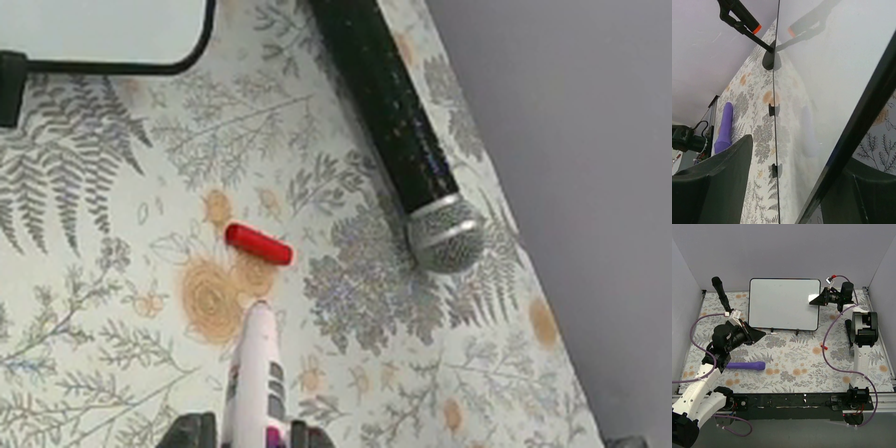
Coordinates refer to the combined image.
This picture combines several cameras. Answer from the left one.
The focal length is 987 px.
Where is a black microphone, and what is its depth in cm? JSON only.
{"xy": [390, 104], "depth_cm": 63.4}
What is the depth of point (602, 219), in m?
0.802
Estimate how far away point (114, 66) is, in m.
0.446
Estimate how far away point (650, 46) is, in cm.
74.2
